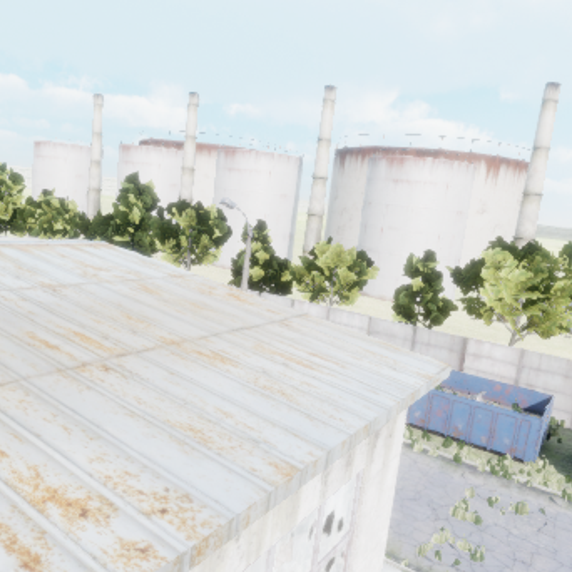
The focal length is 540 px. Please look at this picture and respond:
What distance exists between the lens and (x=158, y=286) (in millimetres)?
9687

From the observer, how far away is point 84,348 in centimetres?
621

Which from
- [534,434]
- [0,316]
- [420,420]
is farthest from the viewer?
[420,420]

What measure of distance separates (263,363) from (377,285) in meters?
60.7

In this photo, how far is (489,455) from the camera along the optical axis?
2495 cm

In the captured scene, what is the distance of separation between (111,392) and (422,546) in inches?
588

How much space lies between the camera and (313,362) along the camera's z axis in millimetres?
7432

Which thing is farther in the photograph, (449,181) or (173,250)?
(449,181)

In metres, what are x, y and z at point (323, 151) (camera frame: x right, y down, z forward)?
(4.66, -17.12, 68.98)

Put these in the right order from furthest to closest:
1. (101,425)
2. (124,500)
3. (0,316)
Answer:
1. (0,316)
2. (101,425)
3. (124,500)

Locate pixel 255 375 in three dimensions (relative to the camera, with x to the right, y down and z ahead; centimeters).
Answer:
(-39, 110, 651)

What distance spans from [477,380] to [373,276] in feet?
41.4

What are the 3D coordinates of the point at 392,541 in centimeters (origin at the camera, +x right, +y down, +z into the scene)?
(342, 831, 1744)

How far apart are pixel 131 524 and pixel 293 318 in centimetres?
614

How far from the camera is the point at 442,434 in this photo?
26361 millimetres

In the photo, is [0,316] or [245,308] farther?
[245,308]

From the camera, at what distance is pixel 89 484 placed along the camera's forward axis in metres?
3.81

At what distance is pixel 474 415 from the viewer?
2537cm

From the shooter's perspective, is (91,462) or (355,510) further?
(355,510)

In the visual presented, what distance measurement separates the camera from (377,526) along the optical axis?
26.9 ft

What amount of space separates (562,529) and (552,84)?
5079cm

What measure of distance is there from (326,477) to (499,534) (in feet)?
51.0

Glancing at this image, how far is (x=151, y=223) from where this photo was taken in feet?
162
